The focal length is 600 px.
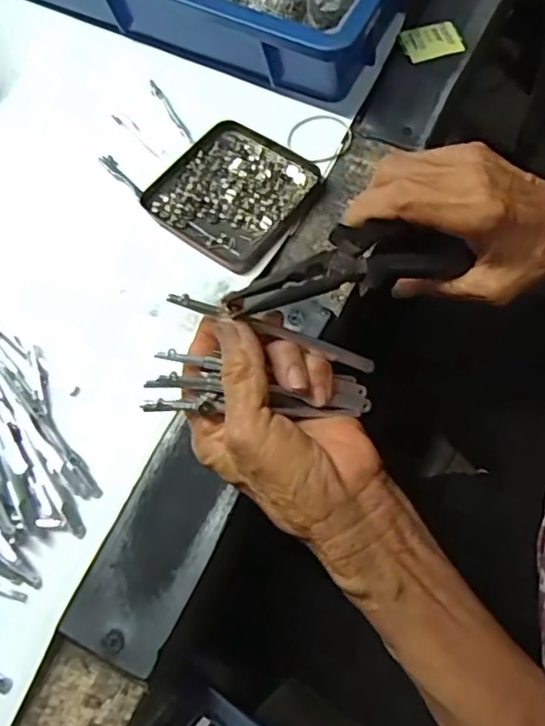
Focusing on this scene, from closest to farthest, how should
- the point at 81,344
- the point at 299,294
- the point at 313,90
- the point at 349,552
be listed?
the point at 349,552, the point at 299,294, the point at 81,344, the point at 313,90

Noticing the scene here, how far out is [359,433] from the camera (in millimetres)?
274

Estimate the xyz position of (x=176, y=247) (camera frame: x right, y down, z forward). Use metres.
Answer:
(-0.065, -0.079, 0.407)

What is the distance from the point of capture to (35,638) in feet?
1.071

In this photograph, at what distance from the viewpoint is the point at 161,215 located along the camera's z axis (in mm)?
416

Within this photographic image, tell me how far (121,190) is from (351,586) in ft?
1.029

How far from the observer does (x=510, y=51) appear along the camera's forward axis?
49.78 inches

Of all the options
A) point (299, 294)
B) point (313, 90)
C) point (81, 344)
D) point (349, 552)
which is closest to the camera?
point (349, 552)

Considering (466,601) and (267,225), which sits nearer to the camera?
(466,601)

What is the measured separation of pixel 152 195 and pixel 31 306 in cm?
11.1

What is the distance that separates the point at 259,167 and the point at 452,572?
0.947ft

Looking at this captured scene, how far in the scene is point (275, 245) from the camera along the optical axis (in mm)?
397

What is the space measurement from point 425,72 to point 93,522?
0.386 m

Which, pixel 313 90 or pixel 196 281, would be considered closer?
pixel 196 281

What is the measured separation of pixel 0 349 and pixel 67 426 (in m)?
0.073

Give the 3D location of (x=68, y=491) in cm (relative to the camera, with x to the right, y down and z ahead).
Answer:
(-11.2, 7.0, 35.1)

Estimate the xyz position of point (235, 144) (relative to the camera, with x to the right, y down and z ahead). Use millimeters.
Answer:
(-27, -162, 430)

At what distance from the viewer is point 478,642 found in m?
0.262

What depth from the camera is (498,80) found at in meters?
1.300

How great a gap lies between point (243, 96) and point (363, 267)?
241 mm

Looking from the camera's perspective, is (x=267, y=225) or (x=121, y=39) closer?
(x=267, y=225)

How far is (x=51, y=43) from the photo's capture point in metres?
0.513

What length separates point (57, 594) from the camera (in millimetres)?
333
